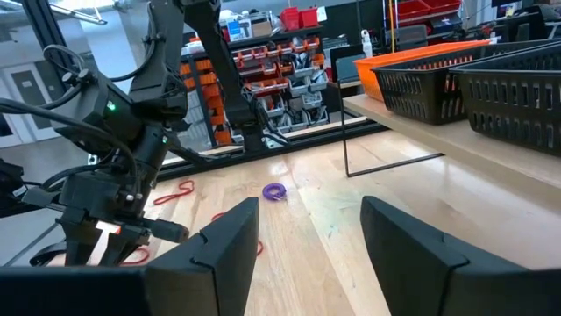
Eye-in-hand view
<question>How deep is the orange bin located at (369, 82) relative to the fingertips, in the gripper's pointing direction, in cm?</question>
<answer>Estimated 32.9 centimeters.</answer>
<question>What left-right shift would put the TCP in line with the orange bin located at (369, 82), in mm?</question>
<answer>It's 115 millimeters right.</answer>
